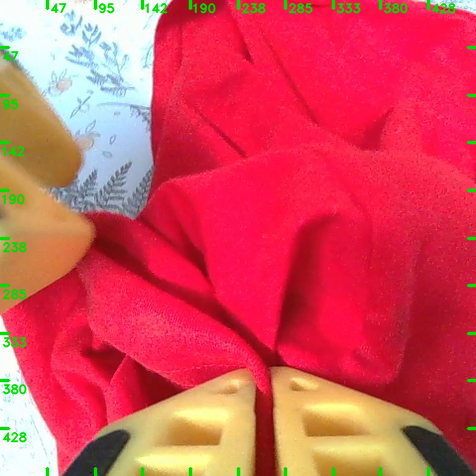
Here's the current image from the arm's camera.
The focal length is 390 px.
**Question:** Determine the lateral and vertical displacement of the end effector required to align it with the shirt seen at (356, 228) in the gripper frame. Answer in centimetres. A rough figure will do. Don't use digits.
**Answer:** two centimetres right, then three centimetres up

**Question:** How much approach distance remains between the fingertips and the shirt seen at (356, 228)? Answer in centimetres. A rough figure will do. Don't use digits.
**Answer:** two centimetres

